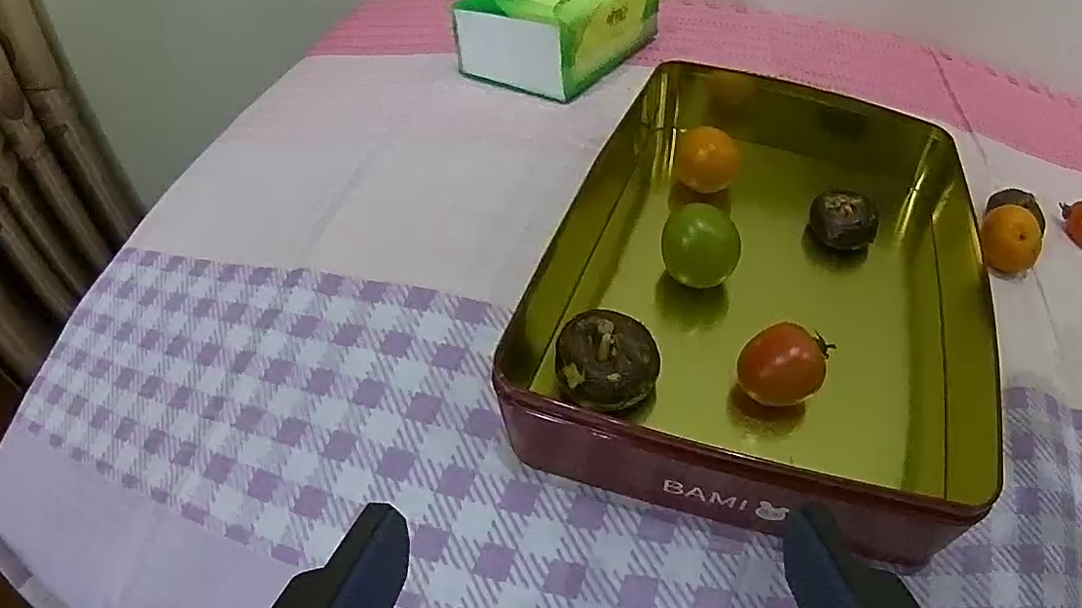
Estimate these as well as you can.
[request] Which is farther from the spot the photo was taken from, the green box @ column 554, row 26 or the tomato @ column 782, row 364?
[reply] Farther: the green box
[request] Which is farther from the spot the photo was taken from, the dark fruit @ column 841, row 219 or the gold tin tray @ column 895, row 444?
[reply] Farther: the dark fruit
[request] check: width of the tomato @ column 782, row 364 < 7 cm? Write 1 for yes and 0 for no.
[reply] 1
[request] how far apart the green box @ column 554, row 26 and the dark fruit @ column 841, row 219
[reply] I'd say 8.2 in.
